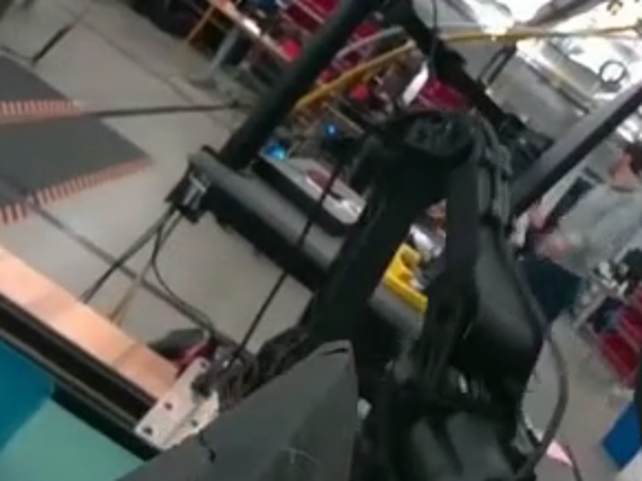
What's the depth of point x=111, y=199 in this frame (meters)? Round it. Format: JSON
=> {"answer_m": 3.33}
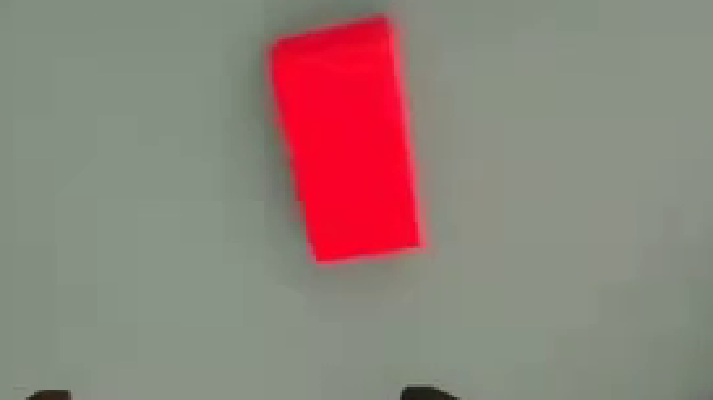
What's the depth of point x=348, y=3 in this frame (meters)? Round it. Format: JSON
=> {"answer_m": 0.21}
